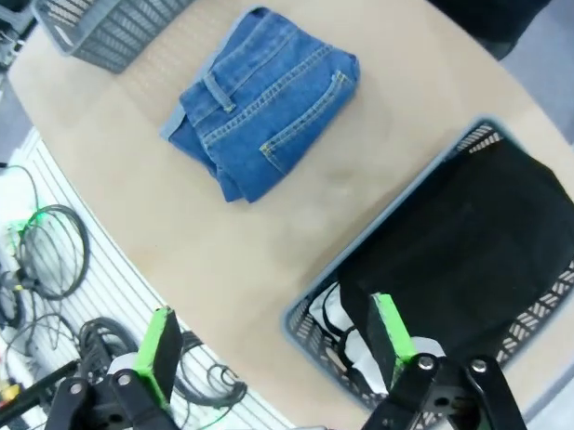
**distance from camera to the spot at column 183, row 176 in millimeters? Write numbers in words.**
Four hundred sixty-three millimetres.

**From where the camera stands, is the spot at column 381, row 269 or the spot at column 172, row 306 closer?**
The spot at column 381, row 269.

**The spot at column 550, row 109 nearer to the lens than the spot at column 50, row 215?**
No.

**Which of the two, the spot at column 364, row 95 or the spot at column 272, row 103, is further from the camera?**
The spot at column 364, row 95.

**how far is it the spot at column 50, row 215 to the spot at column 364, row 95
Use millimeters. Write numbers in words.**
Seven hundred eighteen millimetres.

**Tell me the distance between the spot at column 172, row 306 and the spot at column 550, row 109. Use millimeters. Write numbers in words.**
One thousand six hundred twenty millimetres.

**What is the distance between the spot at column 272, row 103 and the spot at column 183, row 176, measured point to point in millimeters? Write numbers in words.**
One hundred seventy-eight millimetres.

